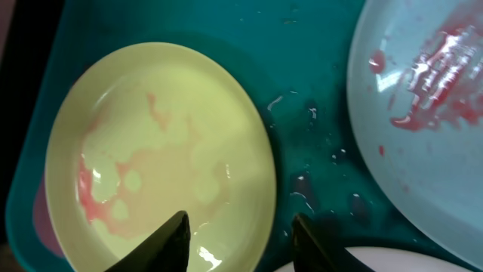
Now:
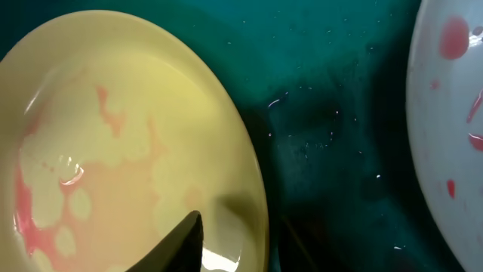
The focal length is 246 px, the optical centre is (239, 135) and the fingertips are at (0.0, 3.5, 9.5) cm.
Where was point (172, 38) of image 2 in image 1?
[210, 61]
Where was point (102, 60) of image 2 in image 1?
[150, 74]
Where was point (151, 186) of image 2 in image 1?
[190, 166]
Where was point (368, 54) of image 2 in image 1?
[333, 70]
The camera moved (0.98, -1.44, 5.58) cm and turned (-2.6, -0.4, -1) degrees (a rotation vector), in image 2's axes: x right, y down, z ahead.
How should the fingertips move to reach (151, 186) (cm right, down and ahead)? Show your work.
Same point in image 1: (190, 166)
Lens distortion: small
With the camera's turn undone = (190, 166) rotated by (2.6, 0.4, 1) degrees = (192, 154)
Shift in x = 192 - 151 = 41 px
Pixels from centre = 192 - 239 = -47 px
Depth = (focal length * move right - pixels from centre * move ahead) / shift = (246 * 0.98 - (-47) * 5.58) / 41 = (241.08 - (-262.26)) / 41 = 503.34 / 41 = 12.3 cm
Right of the camera = (x - centre x) * depth / focal length = (151 - 239) * 12.3 / 246 = -4.4 cm
Down from the camera = (y - centre y) * depth / focal length = (186 - 135) * 12.3 / 246 = 2.6 cm
Offset = (right, down, depth) - fingertips = (-4.4, 2.6, 12.3) - (0.0, 3.5, 9.5) = (-4.4, -0.9, 2.8) cm
Between the fingers? no
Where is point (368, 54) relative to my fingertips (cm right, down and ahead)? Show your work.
Same point in image 1: (333, 70)
Lens distortion: small
With the camera's turn undone = (333, 70) rotated by (2.6, 0.4, 1) degrees = (337, 59)
Shift in x = 337 - 368 = -31 px
Pixels from centre = 337 - 239 = 98 px
Depth = (focal length * move right - pixels from centre * move ahead) / shift = (246 * 0.98 - 98 * 5.58) / (-31) = (241.08 - 546.84) / (-31) = -305.76 / (-31) = 9.9 cm
Right of the camera = (x - centre x) * depth / focal length = (368 - 239) * 9.9 / 246 = 5.2 cm
Down from the camera = (y - centre y) * depth / focal length = (54 - 135) * 9.9 / 246 = -3.3 cm
Offset = (right, down, depth) - fingertips = (5.2, -3.3, 9.9) - (0.0, 3.5, 9.5) = (5.2, -6.8, 0.4) cm
Between the fingers? no
